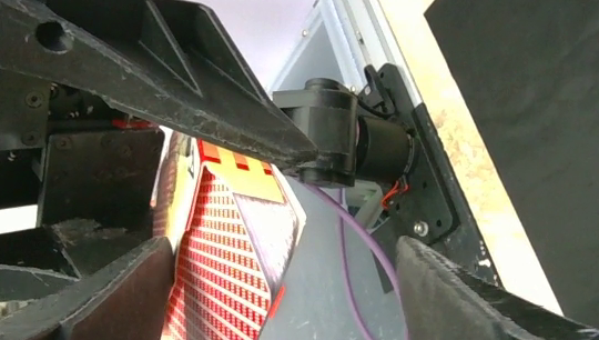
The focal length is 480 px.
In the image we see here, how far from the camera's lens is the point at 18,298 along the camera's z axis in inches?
6.62

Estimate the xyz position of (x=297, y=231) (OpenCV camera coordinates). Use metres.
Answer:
(-0.001, 0.015, 0.116)

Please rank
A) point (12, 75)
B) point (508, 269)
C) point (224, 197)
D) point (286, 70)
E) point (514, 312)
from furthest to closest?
1. point (286, 70)
2. point (508, 269)
3. point (12, 75)
4. point (224, 197)
5. point (514, 312)

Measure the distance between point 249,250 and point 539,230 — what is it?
0.319 m

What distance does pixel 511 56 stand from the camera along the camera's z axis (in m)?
0.399

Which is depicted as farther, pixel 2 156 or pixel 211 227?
pixel 2 156

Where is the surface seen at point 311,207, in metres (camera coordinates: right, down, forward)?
(0.015, 0.048, 0.626)

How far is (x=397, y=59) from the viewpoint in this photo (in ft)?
1.706

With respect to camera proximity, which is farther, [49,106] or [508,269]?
[508,269]

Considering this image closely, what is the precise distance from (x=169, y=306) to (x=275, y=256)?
0.176 feet

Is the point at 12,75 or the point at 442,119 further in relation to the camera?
the point at 442,119

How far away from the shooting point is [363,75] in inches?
22.20

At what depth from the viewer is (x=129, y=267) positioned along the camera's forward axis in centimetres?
11.0

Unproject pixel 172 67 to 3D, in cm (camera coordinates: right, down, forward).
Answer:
(-4.1, -3.3, 15.7)

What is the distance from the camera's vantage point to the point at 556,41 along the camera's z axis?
0.366 meters

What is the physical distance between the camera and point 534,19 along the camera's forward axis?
15.14 inches

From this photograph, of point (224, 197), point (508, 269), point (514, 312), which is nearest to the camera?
point (514, 312)

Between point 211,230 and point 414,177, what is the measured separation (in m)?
0.369

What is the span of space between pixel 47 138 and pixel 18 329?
0.379ft

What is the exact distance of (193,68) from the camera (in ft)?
0.539

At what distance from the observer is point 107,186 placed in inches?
7.77

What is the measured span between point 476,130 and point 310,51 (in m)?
0.328

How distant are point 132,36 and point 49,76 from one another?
0.134 feet
